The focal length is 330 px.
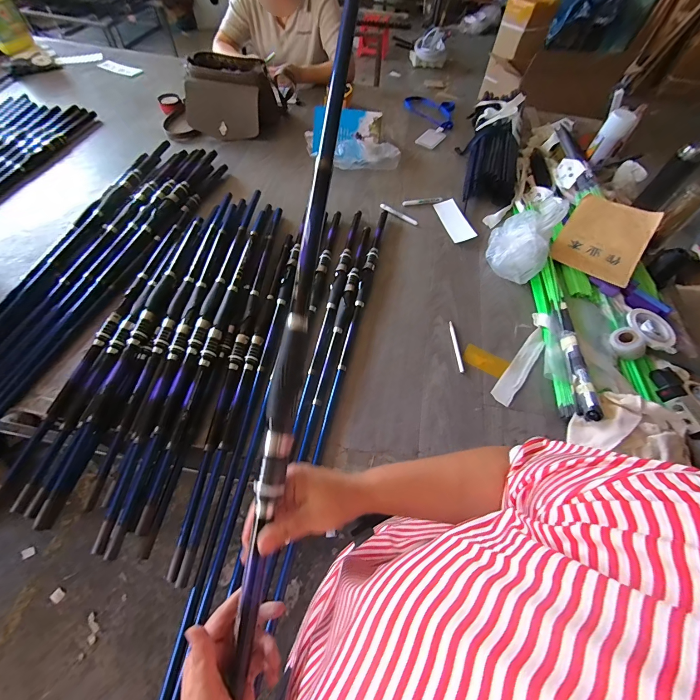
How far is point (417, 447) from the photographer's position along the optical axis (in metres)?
0.60

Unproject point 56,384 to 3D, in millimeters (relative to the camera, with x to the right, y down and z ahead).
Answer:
(-551, 65, 624)

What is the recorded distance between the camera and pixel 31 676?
3.256ft

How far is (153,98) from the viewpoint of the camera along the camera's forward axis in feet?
3.83

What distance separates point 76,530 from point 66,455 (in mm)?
920

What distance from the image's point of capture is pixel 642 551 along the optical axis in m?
0.18

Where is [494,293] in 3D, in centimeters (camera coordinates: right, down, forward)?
(35.3, -13.9, 81.2)

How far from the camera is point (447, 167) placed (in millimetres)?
1090

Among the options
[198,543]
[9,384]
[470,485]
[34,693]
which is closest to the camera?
[470,485]

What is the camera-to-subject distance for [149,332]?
0.66m

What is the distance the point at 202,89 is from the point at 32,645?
178.7 cm

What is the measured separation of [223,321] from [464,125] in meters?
1.14

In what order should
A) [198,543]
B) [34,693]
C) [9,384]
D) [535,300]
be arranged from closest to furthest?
1. [198,543]
2. [9,384]
3. [535,300]
4. [34,693]

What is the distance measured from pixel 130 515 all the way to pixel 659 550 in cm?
60.5

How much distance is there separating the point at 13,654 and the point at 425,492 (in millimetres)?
1496

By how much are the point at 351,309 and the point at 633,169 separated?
102.5cm

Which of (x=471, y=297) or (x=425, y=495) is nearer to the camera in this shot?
(x=425, y=495)

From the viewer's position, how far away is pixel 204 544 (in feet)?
1.68

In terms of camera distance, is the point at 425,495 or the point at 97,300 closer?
the point at 425,495

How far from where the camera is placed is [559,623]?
0.570 ft

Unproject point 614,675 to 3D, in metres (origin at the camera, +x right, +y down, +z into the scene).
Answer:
(0.120, 0.148, 0.151)

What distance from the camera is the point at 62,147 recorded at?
1005 mm

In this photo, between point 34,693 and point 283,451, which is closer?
point 283,451
